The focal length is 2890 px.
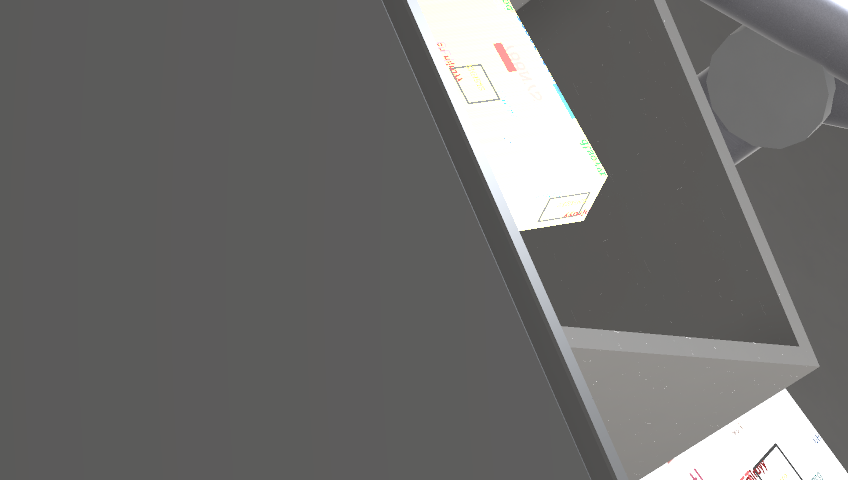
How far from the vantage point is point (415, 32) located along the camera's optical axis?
1.015 meters

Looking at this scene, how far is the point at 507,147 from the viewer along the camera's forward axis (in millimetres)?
1515

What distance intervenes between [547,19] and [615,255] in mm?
152

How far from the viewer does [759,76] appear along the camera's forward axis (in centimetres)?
180.2

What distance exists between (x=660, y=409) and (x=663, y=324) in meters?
0.095

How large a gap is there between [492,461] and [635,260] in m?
0.673

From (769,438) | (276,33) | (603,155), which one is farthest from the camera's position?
(769,438)

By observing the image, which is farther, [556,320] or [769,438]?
[769,438]

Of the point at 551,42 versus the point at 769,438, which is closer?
the point at 551,42

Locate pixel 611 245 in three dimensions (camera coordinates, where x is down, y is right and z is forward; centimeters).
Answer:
(0.3, 10.8, 166.5)

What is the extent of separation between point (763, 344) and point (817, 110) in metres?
0.288

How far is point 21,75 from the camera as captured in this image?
1.146m

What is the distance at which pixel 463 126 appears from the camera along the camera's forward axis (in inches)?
39.47

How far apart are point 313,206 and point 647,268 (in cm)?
62.5

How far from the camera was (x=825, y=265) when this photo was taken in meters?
3.693

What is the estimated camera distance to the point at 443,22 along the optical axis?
156.0 centimetres

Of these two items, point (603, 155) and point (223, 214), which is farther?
point (603, 155)

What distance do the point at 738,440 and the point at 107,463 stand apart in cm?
86.0

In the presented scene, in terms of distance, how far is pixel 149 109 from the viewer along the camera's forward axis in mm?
1099

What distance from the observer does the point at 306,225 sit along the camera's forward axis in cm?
104.7

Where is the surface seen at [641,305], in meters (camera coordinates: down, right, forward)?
(0.037, 0.124, 1.647)

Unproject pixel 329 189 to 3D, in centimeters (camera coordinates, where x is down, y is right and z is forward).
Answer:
(-1.8, -3.4, 104.0)

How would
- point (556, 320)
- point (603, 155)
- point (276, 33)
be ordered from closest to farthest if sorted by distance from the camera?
point (556, 320)
point (276, 33)
point (603, 155)
